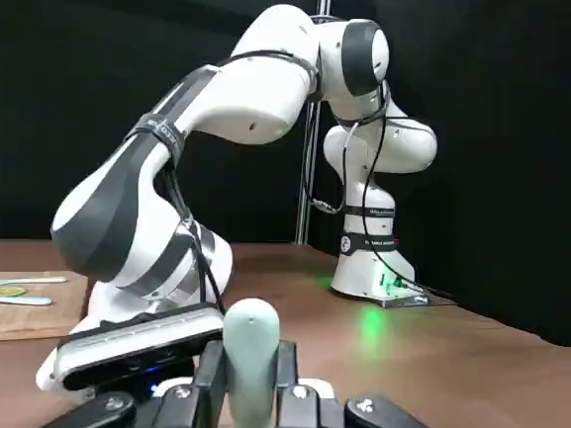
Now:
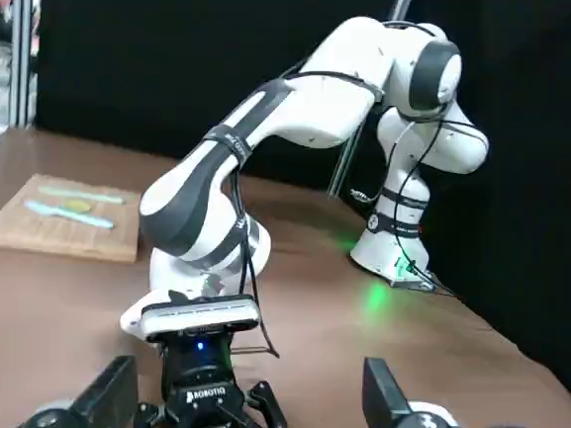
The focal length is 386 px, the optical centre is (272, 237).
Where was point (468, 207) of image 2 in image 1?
[437, 209]
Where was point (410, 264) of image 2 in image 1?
[397, 278]
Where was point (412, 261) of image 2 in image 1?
[398, 274]
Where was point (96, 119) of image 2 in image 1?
[38, 213]
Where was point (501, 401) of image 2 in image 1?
[548, 394]
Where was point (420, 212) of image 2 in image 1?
[390, 220]
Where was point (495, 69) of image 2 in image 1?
[419, 78]
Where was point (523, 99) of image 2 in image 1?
[454, 94]
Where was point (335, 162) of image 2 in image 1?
[296, 211]
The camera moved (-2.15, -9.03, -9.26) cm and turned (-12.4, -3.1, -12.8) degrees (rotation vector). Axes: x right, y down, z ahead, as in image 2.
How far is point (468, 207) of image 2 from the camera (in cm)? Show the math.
In image 1: (437, 209)
Lens distortion: small
Corrected for the turn = (437, 209) rotated by (12.4, 3.1, 12.8) degrees = (479, 164)
Disparity in y = 164 - 207 = -43 px
Pixels from centre = 164 - 237 = -73 px
Depth = (focal length · move down - pixels from centre · move ahead) / disparity = (386 · (-9.03) - (-73) · (-9.26)) / (-43) = (-3485.58 - 675.98) / (-43) = -4161.56 / (-43) = 96.8 cm
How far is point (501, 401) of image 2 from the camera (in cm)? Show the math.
In image 1: (548, 394)
Lens distortion: small
Corrected for the turn = (548, 394) rotated by (12.4, 3.1, 12.8) degrees = (526, 363)
Disparity in y = 363 - 401 = -38 px
Pixels from centre = 363 - 237 = 126 px
Depth = (focal length · move down - pixels from centre · move ahead) / disparity = (386 · (-9.03) - 126 · (-9.26)) / (-38) = (-3485.58 - (-1166.76)) / (-38) = -2318.82 / (-38) = 61.0 cm
